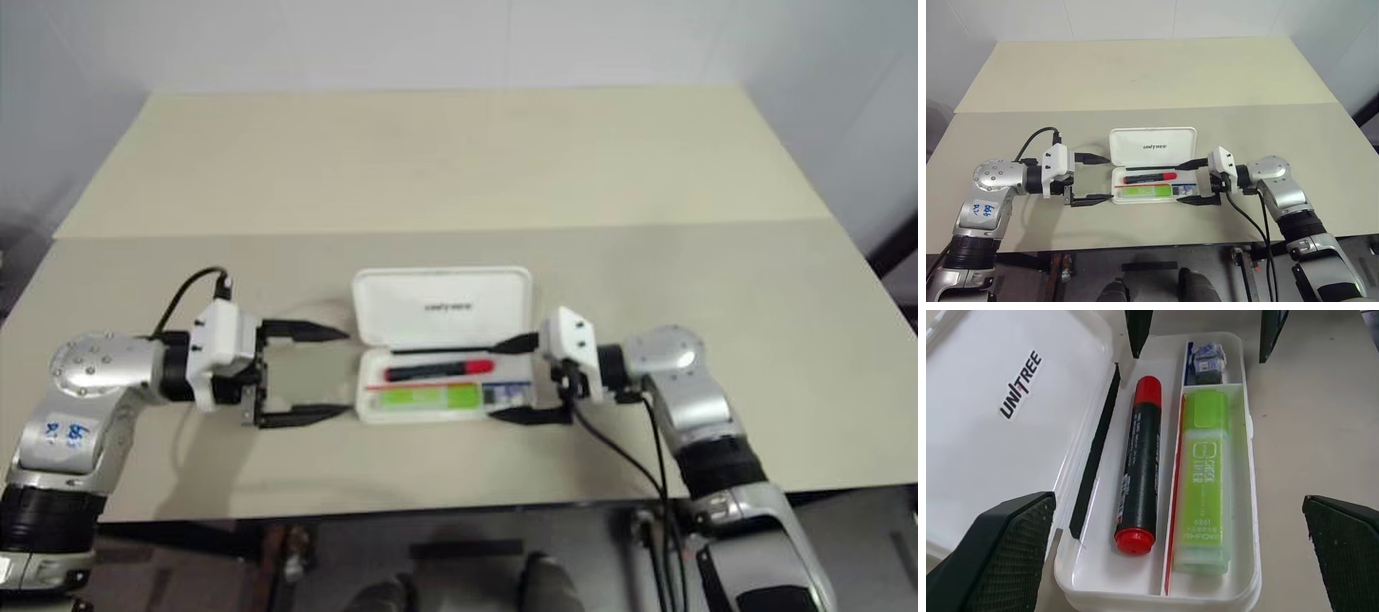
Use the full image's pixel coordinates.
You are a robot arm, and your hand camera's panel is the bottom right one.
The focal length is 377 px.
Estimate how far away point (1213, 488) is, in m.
0.180
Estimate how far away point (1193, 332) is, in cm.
28.7
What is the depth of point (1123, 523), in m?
0.172
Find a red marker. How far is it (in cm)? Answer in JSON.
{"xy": [1137, 464], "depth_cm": 19.3}
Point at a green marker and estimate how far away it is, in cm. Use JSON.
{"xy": [1201, 478], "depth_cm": 18.3}
